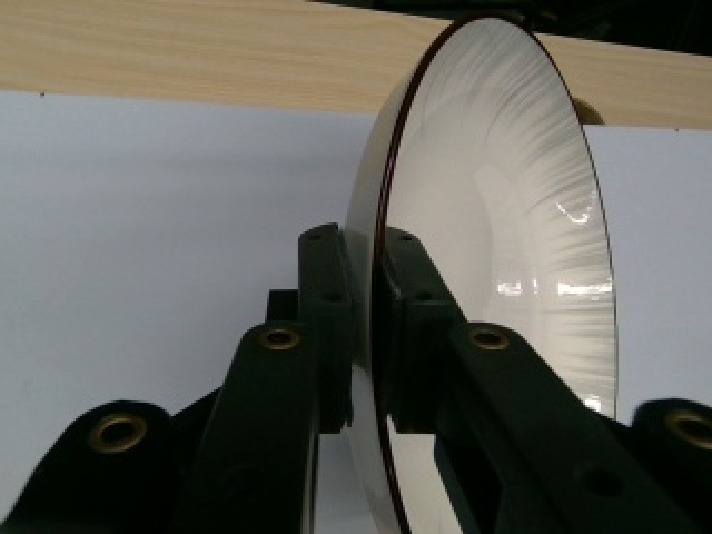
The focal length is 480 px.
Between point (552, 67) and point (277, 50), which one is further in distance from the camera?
point (277, 50)

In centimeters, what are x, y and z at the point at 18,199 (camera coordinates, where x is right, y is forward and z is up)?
(-14.4, 19.5, 2.9)

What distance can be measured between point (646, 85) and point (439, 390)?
43.2 cm

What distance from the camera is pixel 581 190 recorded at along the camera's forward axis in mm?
213

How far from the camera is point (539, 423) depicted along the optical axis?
60 mm

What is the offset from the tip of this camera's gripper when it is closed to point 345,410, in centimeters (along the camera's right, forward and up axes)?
(-0.4, -2.7, -2.3)

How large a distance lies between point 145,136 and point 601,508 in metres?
0.234

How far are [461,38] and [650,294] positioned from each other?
0.726ft

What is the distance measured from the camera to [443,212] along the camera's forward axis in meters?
0.188

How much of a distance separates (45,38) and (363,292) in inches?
10.26

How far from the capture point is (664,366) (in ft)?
0.934

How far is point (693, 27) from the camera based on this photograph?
44.14 inches

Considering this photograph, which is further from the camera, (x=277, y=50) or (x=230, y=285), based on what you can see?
(x=277, y=50)

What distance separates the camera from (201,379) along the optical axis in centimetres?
19.7

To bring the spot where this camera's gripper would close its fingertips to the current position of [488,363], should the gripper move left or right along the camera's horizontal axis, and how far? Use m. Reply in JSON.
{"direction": "right", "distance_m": 0.017}

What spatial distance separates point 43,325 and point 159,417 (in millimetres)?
155

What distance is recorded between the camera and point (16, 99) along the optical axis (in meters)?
0.210

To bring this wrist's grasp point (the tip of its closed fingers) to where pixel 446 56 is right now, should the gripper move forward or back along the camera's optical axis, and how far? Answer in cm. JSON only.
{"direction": "forward", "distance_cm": 4.6}

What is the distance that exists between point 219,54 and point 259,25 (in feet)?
0.119

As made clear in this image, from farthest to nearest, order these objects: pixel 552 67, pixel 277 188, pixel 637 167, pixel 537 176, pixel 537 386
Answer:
pixel 637 167
pixel 277 188
pixel 537 176
pixel 552 67
pixel 537 386

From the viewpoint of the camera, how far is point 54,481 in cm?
5.1

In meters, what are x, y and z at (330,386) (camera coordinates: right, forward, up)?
(-0.005, 0.083, -0.021)

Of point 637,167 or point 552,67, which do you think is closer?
point 552,67

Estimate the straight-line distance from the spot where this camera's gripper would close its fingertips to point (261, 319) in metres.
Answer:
0.113

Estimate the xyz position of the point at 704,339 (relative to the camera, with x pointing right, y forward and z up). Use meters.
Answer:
(0.208, 0.303, -0.043)

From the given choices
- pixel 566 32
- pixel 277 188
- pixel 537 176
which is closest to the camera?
pixel 537 176

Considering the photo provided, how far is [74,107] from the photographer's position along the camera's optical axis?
0.716 feet
